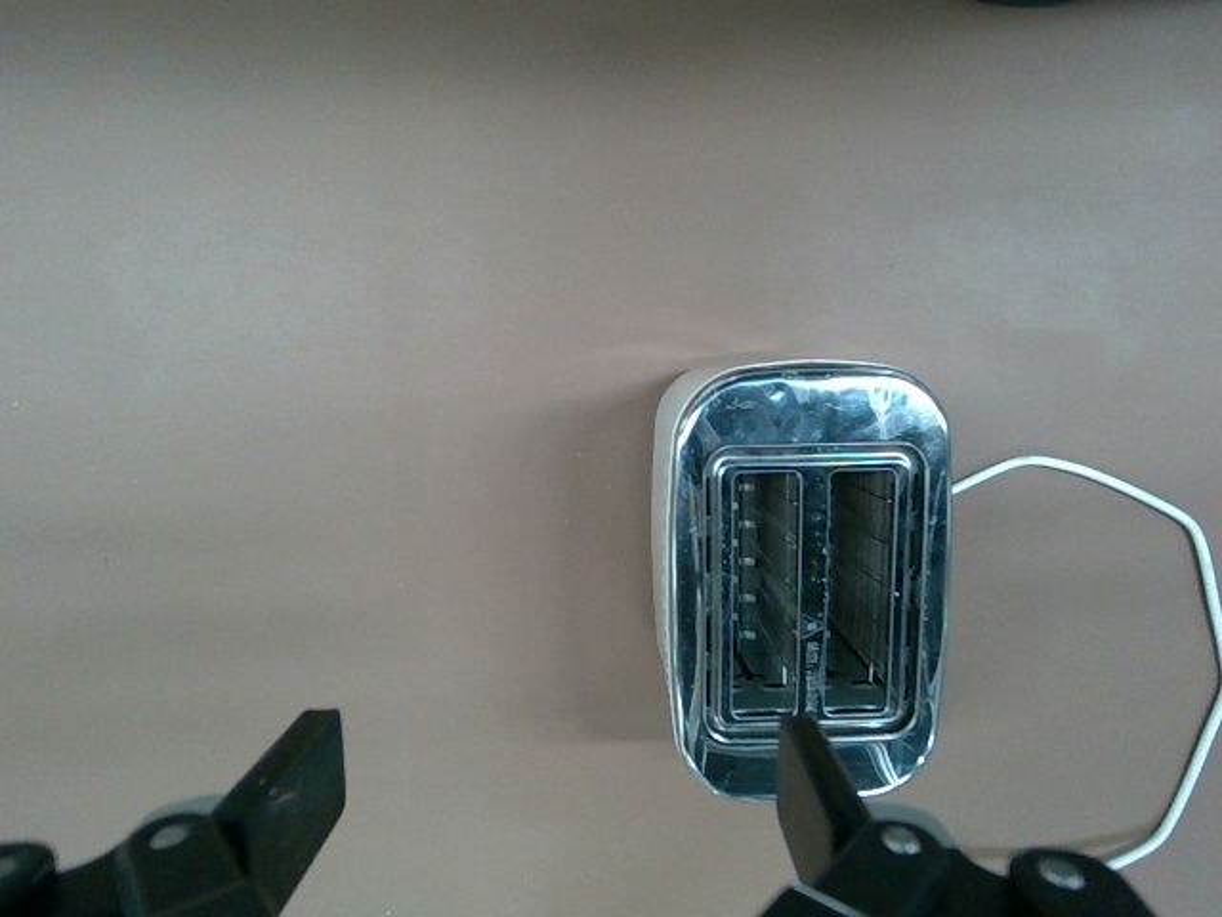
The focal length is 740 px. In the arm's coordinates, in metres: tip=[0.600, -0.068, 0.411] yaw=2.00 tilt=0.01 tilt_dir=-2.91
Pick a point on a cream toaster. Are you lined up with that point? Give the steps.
Cream toaster: at (800, 574)
Spot straight below the gripper: (596, 481)
Offset right in the picture ≈ 0.113 m
Offset up in the picture ≈ -0.029 m
Picture right, in the arm's axes = (cos(yaw), sin(yaw)) = (cos(2.00), sin(2.00)) = (-0.416, 0.909)
Picture up, in the arm's axes = (-sin(yaw), cos(yaw)) = (-0.909, -0.416)
Move = offset right × picture right + offset up × picture up = 0.113 × (-0.416, 0.909) + (-0.029) × (-0.909, -0.416) = (-0.021, 0.115) m
Target = tip + move = (0.600, -0.068) + (-0.021, 0.115) = (0.579, 0.047) m
Length of the move = √((-0.021)² + 0.115²) = 0.117 m
Lined up (within 0.02 m)? 0.117 ≥ 0.02, so no
